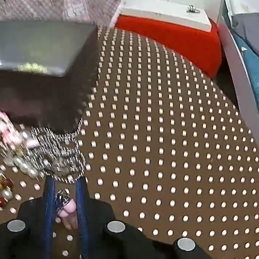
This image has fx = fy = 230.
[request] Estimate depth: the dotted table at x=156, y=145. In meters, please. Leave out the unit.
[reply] 0.204
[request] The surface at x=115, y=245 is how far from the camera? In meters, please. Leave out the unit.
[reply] 0.074
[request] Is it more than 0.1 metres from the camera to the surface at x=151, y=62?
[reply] yes
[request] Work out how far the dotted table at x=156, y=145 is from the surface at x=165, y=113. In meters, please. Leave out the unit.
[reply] 0.042
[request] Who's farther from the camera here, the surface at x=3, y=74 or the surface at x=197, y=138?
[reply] surface at x=197, y=138
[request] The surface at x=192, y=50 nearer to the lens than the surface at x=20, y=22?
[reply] no
